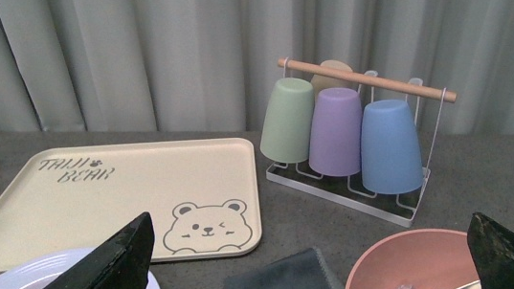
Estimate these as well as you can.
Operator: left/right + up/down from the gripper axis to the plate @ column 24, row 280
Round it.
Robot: Go 28 cm to the left and 28 cm down.
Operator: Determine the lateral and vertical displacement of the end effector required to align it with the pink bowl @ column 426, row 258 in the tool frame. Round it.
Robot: To center the pink bowl @ column 426, row 258 on the tool axis, the gripper moves 14 cm to the right and 22 cm down.
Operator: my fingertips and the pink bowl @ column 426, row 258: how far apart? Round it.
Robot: approx 33 cm
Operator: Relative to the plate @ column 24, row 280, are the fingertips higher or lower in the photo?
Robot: The fingertips are higher in the photo.
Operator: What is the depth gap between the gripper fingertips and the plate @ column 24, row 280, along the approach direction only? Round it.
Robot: Still 21 cm.
